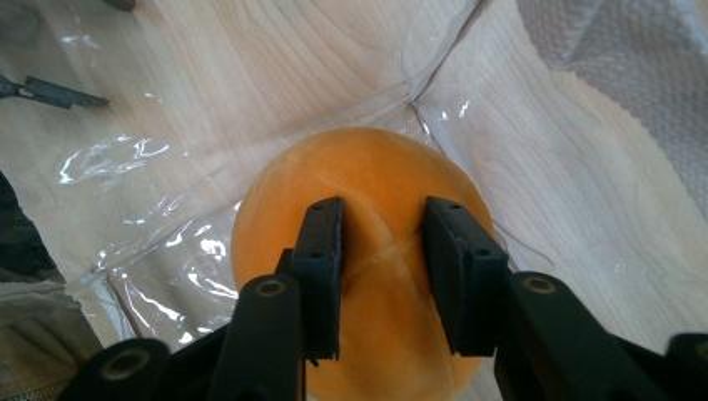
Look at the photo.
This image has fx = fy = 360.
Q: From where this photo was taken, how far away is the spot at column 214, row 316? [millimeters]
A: Estimated at 236 mm.
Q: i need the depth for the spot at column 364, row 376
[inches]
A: Its depth is about 3.7 in.
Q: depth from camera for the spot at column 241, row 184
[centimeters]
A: Looks like 23.6 cm.
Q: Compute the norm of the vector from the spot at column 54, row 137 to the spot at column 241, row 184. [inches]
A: My estimate is 5.1 in.
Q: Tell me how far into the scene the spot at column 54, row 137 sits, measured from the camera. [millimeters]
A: About 238 mm from the camera.
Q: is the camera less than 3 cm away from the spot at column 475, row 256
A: no
